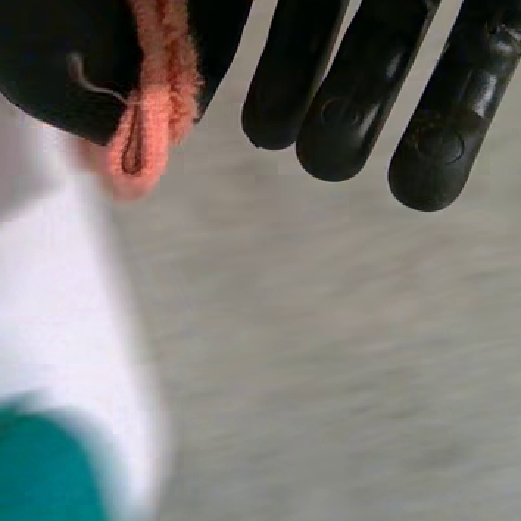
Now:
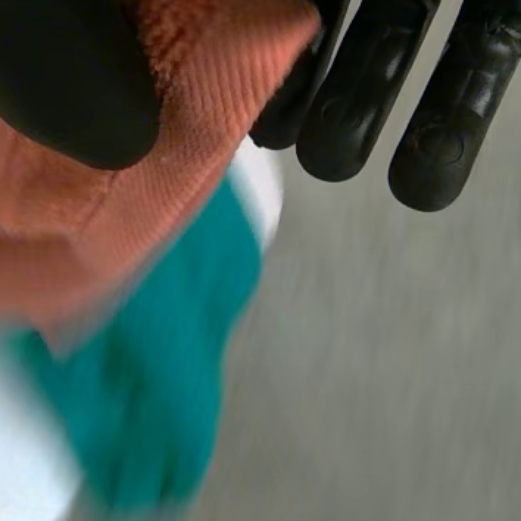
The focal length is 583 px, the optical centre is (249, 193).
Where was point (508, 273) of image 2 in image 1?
[407, 503]
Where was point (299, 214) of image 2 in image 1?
[181, 446]
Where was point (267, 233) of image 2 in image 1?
[144, 484]
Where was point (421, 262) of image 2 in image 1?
[316, 495]
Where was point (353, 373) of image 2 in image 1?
out of view
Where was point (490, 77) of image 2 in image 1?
on the gripper
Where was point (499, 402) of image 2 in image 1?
out of view
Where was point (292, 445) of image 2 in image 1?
out of view
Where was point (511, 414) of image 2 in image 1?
out of view
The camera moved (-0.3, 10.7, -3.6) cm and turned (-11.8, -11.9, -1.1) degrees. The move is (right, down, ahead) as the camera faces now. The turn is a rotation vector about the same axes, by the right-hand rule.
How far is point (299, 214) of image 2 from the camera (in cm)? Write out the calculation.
Same point in image 1: (181, 446)
Lens distortion: small
Without the rotation = (181, 446) rotated by (11.8, 11.9, 1.1) degrees = (300, 312)
Shift in y = 312 - 214 = 98 px
Pixels from centre = 312 - 193 = 119 px
Depth = (focal length × move down - pixels from centre × move ahead) / shift = (583 × 10.7 - 119 × (-3.6)) / 98 = (6238.1 - (-428.4)) / 98 = 6666.5 / 98 = 68.0 cm
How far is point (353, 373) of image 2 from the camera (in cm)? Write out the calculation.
Same point in image 1: out of view, so can't triangulate
Estimated depth ≈ 71.4 cm
